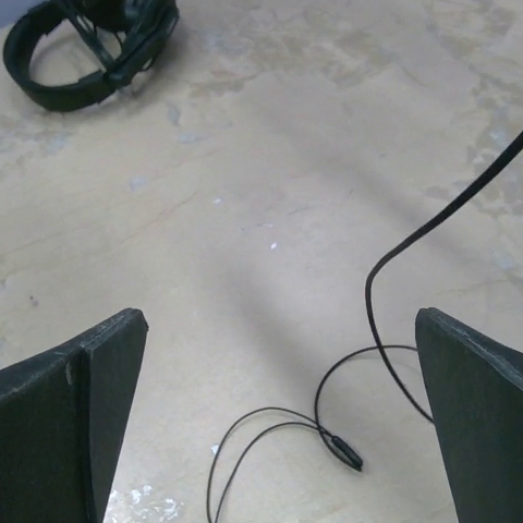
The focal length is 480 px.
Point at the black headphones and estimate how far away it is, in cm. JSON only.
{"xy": [77, 93], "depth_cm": 47.0}
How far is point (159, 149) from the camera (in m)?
0.463
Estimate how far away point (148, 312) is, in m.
0.378
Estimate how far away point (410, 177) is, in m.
0.423
